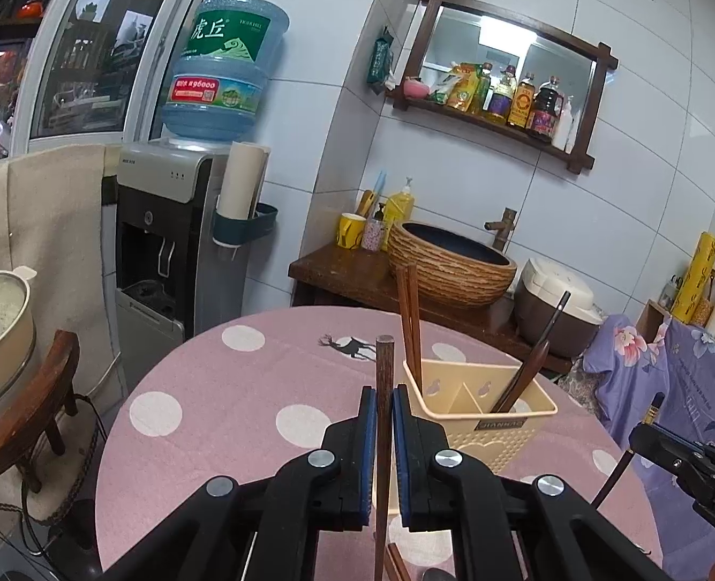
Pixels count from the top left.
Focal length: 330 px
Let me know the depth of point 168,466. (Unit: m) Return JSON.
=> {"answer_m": 0.257}
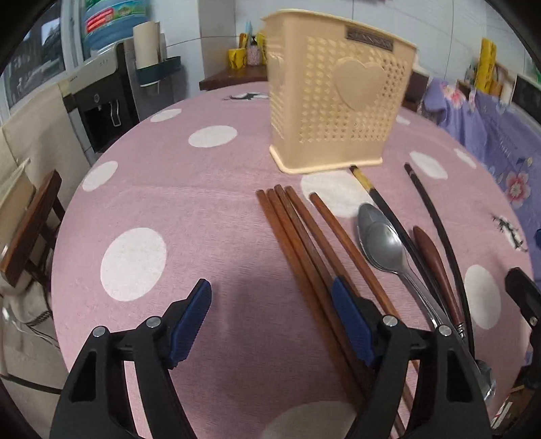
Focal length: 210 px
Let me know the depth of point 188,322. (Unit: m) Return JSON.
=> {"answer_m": 0.077}
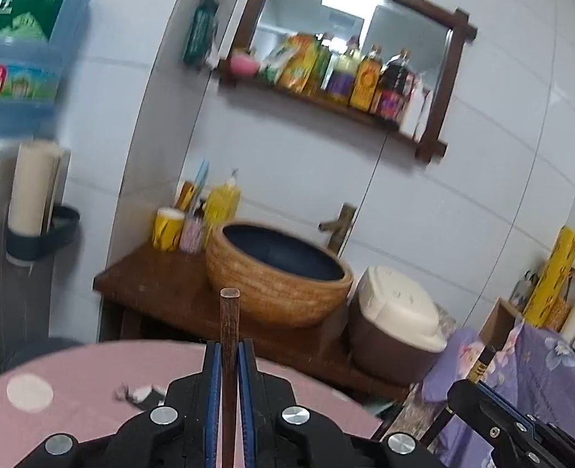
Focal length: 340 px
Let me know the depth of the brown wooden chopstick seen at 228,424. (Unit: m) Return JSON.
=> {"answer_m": 0.115}
